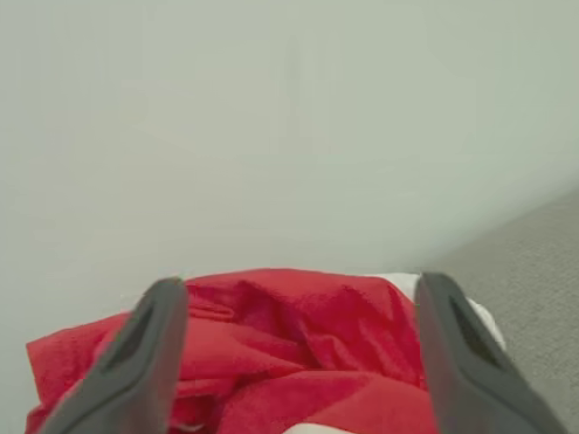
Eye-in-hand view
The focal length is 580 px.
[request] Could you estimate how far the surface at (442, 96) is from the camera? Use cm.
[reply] Around 41.5 cm
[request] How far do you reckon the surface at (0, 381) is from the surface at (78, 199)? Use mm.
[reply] Around 126 mm
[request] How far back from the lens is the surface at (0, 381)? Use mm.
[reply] Around 338 mm
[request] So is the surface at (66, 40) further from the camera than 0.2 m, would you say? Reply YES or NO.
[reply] YES
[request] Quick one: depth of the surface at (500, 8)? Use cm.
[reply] Around 40.5 cm
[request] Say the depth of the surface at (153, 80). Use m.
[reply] Around 0.313 m
